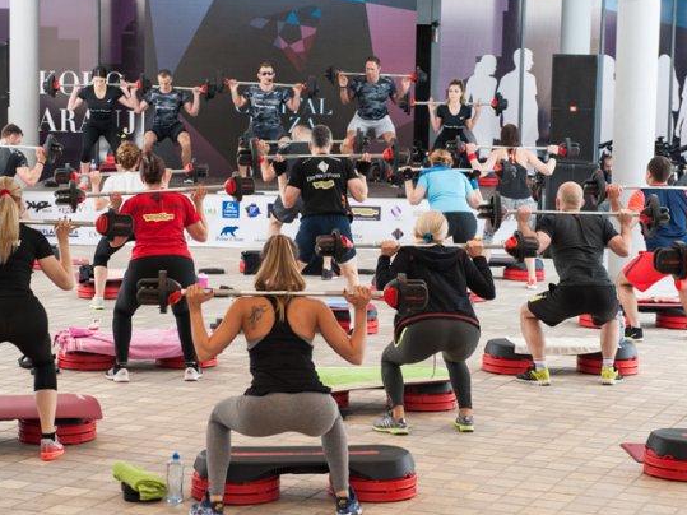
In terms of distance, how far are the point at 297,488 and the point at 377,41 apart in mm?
16441

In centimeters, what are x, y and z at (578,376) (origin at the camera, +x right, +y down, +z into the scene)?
(177, 90, 1062)

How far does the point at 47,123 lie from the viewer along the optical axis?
2314 centimetres

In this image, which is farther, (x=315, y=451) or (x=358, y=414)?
(x=358, y=414)

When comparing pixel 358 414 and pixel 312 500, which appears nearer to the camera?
pixel 312 500

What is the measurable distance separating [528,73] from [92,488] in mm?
18486

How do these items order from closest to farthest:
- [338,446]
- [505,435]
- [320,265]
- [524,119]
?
[338,446] → [505,435] → [320,265] → [524,119]

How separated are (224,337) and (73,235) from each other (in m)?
13.3

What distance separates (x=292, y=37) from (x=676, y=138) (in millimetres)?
7160

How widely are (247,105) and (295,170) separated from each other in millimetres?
9899

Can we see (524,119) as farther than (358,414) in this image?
Yes

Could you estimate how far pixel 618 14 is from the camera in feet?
49.4

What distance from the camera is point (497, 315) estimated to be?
13.7 m

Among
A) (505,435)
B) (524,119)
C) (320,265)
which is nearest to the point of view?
(505,435)

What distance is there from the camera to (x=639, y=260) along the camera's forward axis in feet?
37.4

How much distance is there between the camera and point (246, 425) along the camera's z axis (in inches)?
256

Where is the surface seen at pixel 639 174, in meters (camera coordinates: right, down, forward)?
(3.13, -0.88, 14.87)

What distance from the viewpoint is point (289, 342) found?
6615mm

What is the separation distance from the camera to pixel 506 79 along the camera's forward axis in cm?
2456

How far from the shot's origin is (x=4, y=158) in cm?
1477

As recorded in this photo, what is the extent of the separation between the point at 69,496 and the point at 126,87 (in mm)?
12753

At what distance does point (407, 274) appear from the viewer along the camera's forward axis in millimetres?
8399

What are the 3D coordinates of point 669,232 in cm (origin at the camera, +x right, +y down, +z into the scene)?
(270, -21, 1166)
